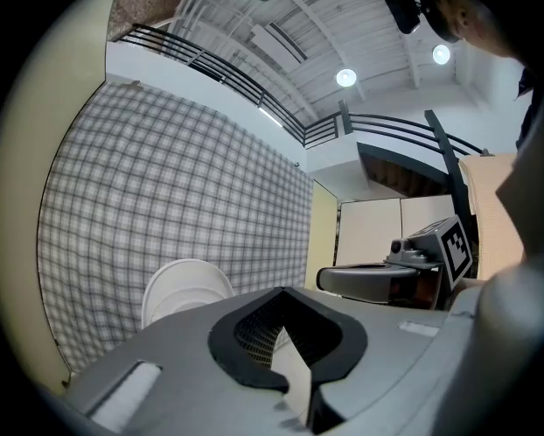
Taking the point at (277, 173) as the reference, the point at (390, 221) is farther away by 0.35m.
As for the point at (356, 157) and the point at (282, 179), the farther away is the point at (356, 157).
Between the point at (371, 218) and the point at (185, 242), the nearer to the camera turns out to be the point at (185, 242).
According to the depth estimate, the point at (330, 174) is 2.40m from the camera.
